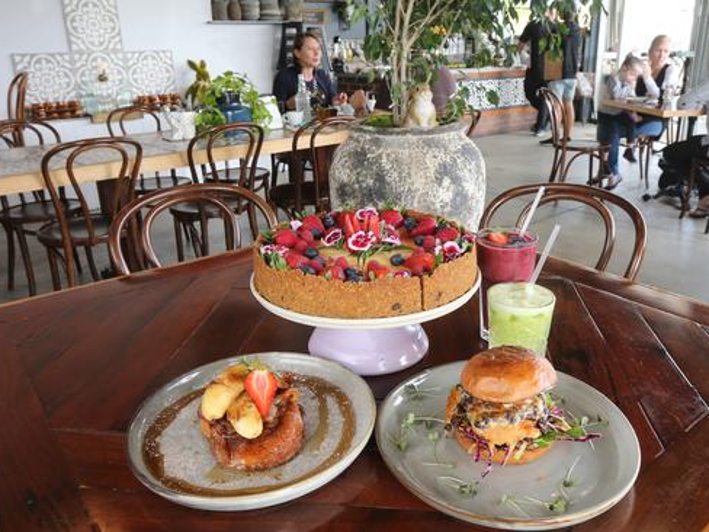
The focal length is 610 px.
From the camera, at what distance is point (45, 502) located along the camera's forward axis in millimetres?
763

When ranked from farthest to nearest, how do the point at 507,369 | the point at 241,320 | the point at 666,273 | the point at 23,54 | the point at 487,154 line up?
the point at 487,154, the point at 23,54, the point at 666,273, the point at 241,320, the point at 507,369

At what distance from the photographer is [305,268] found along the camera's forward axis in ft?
3.33

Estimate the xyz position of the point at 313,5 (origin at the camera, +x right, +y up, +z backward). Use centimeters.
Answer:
(-50, 316, -741)

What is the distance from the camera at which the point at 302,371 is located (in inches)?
38.2

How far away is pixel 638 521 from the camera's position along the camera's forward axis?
0.68 meters

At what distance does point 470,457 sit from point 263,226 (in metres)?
3.86

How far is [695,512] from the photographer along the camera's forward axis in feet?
2.26

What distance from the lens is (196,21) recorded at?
544 cm

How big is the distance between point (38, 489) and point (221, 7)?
18.1 ft

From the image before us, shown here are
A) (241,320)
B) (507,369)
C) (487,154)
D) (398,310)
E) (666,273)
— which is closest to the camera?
(507,369)

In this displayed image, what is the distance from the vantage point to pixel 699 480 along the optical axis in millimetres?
740

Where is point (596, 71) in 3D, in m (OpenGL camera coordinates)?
(3.58, 2.87, -8.82)

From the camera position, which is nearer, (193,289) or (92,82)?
(193,289)

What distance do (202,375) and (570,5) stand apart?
140 cm

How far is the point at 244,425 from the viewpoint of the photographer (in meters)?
0.76

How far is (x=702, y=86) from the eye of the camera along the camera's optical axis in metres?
4.13

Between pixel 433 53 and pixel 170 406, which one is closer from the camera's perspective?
pixel 170 406

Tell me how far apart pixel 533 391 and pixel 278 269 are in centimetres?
47

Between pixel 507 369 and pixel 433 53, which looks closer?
pixel 507 369

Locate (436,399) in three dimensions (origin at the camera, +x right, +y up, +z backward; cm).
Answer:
(12, -20, -91)

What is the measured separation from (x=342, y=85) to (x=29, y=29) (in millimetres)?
3419

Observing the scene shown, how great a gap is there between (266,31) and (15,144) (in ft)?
8.84
